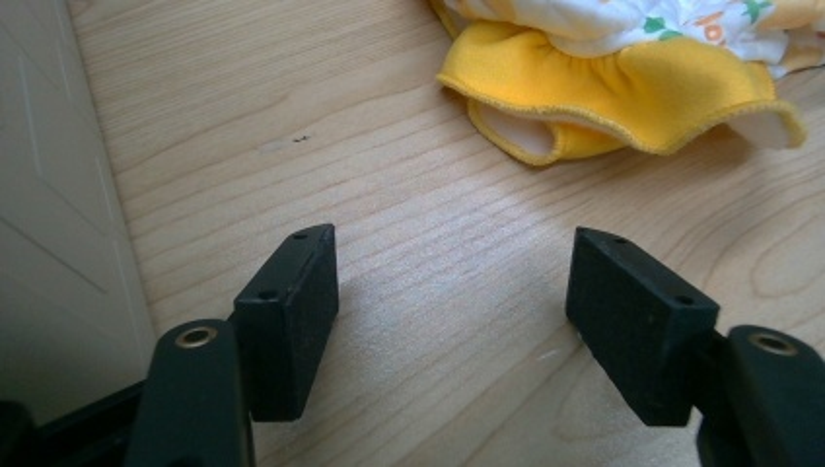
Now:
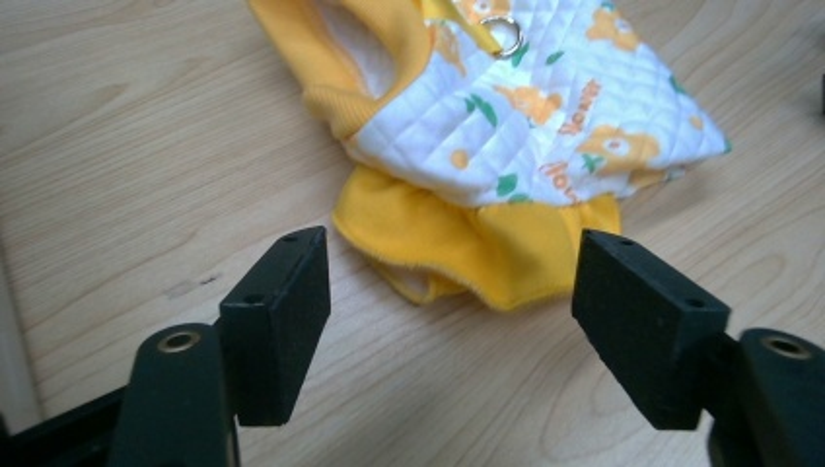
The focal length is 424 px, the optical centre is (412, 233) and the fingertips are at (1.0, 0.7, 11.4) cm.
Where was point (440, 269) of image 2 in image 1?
[577, 110]
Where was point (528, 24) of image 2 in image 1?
out of view
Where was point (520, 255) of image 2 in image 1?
[680, 84]
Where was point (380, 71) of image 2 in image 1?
out of view
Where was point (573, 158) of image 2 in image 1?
[729, 7]
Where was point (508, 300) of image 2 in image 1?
[664, 139]
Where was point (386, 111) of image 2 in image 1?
out of view
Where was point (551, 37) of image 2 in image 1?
out of view
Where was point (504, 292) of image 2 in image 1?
[659, 129]
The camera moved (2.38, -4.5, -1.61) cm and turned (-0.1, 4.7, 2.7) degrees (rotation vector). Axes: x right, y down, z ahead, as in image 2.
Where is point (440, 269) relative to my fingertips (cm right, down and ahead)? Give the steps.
Same point in image 1: (577, 110)
Lens distortion: small
With the camera's turn undone = (577, 110) rotated by (0.1, -4.7, -2.7) degrees = (532, 106)
Shift in y = 106 - 269 = -163 px
Pixels from centre = 106 - 233 = -127 px
Depth = (focal length * move down - pixels from centre * move ahead) / shift = (424 * (-4.5) - (-127) * (-1.61)) / (-163) = (-1908 - 204.47) / (-163) = -2112.47 / (-163) = 13.0 cm
Right of the camera = (x - centre x) * depth / focal length = (440 - 412) * 13.0 / 424 = 0.9 cm
Down from the camera = (y - centre y) * depth / focal length = (269 - 233) * 13.0 / 424 = 1.1 cm
From the fingertips = (right, down, depth) - fingertips = (0.9, 1.1, 13.0) - (1.0, 0.7, 11.4) = (-0.1, 0.4, 1.6) cm
Would the fingertips close on that exact spot? maybe
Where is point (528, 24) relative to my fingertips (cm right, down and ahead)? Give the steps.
Same point in image 1: out of view, so can't triangulate
Estimated depth ~ 20.0 cm
Right of the camera = (x - centre x) * depth / focal length = (528 - 412) * 20.0 / 424 = 5.5 cm
Down from the camera = (y - centre y) * depth / focal length = (24 - 233) * 20.0 / 424 = -9.9 cm
From the fingertips = (right, down, depth) - fingertips = (5.5, -9.9, 20.0) - (1.0, 0.7, 11.4) = (4.5, -10.6, 8.6) cm
Would the fingertips close on that exact spot? no
